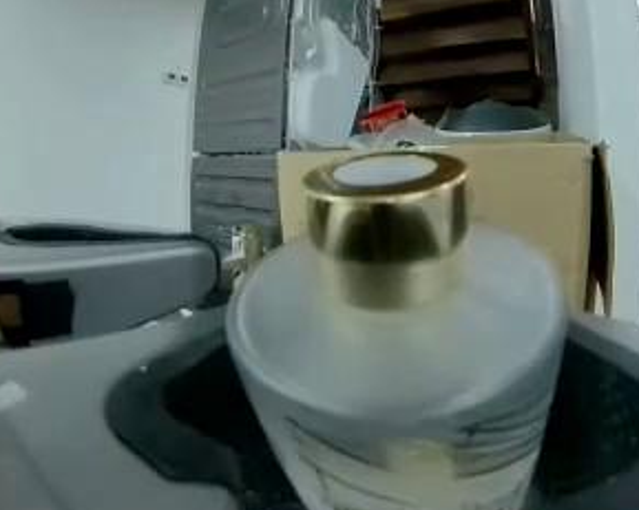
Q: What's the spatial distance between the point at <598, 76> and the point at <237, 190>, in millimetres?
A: It's about 1025 millimetres.
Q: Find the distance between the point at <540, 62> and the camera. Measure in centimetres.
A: 154.1 centimetres, roughly.
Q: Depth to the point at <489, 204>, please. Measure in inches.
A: 15.4 inches.
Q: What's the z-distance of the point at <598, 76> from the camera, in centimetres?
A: Looks like 38.9 centimetres.
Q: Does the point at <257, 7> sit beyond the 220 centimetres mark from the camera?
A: No
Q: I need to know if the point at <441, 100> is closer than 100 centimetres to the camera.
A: No
